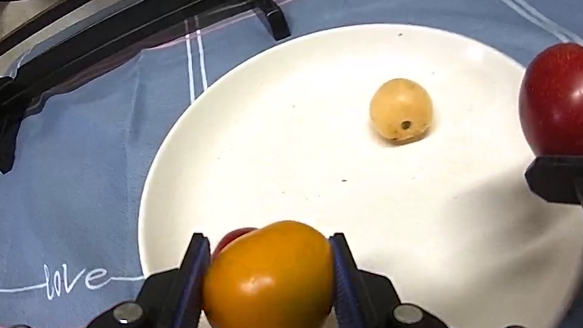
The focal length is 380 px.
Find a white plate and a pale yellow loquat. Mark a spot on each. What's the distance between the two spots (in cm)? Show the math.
White plate: at (279, 118), depth ≈ 26.2 cm
Pale yellow loquat: at (400, 111), depth ≈ 20.5 cm
Offset across the image ≈ 6.7 cm
Depth offset = 26.2 - 20.5 = 5.7 cm
Distance = √(offset across the image² + depth offset²) = √(6.7² + 5.7²) = 8.8 cm
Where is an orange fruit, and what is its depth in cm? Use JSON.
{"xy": [267, 288], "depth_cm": 9.1}
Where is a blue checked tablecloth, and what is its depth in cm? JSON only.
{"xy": [51, 186], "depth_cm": 29.7}
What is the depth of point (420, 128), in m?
0.209
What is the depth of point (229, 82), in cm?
26.7
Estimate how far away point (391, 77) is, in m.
0.257
